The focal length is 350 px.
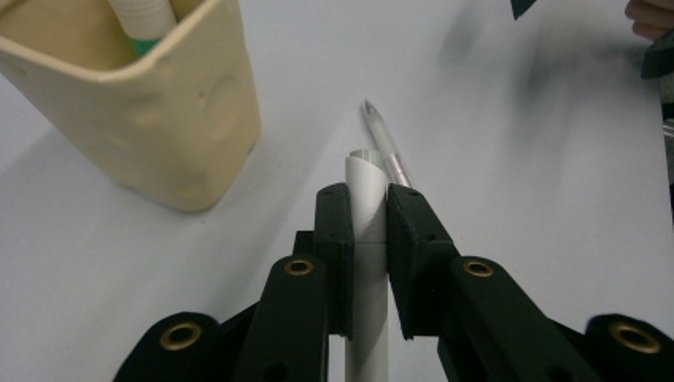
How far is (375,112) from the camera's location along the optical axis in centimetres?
25.4

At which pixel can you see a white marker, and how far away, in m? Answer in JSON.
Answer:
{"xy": [366, 174], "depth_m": 0.091}

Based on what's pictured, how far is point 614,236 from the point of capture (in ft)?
0.740

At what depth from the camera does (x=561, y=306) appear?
7.94 inches

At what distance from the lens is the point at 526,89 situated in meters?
0.286

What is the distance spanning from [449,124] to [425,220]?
20.2 cm

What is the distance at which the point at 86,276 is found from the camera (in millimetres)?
192

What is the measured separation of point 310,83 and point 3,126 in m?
0.215

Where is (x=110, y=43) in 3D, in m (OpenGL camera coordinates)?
(-0.123, 0.080, -0.185)

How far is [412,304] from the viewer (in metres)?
0.073

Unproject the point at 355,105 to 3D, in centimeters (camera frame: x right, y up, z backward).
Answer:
(1.4, 6.6, -26.6)

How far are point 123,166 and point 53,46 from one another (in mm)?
61

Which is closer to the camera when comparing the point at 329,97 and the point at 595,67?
the point at 329,97

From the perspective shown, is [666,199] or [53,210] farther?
[666,199]

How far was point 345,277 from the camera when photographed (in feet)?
0.245

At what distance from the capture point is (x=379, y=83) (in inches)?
10.98

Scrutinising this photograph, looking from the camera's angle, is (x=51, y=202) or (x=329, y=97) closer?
(x=51, y=202)

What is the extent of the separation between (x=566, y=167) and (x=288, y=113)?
8.18 inches
